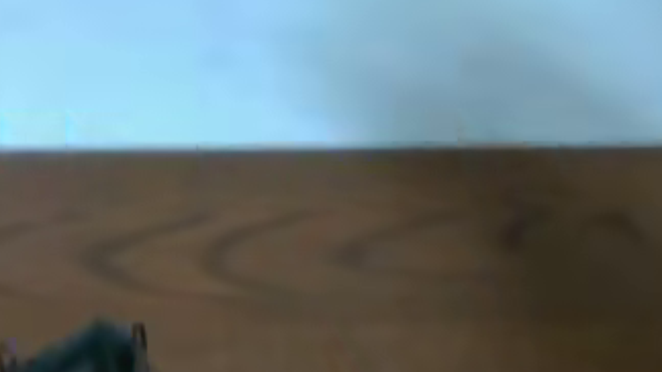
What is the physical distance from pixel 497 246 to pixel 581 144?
0.133 meters

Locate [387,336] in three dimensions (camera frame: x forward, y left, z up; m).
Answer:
(0.515, -0.045, -0.114)

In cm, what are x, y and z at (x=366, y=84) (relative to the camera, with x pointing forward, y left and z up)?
(53.4, -3.0, 8.2)

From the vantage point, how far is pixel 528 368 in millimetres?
487

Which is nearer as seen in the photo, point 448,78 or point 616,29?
point 616,29

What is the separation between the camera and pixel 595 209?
1.799 ft

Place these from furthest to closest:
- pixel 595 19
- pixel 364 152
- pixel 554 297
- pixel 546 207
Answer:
pixel 364 152 > pixel 546 207 > pixel 554 297 > pixel 595 19

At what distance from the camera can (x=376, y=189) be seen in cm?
58.6

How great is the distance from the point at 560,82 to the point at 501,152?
9.9cm

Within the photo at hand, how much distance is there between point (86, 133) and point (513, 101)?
36.8cm

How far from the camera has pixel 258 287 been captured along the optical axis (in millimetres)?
551

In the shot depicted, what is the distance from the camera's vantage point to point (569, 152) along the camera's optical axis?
58.2cm

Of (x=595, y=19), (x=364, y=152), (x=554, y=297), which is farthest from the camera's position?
(x=364, y=152)

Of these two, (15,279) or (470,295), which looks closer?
(470,295)

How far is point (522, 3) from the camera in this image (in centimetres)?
44.5

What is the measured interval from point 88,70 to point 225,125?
0.113m

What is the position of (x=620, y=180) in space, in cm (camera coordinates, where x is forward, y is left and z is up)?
(56.0, -25.8, 0.4)

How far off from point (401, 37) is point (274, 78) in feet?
0.361

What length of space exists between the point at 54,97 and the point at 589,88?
1.423 feet

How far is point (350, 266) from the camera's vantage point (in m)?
0.551

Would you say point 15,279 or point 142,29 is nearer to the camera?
point 142,29

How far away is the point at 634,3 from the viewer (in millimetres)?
434

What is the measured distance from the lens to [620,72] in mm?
495
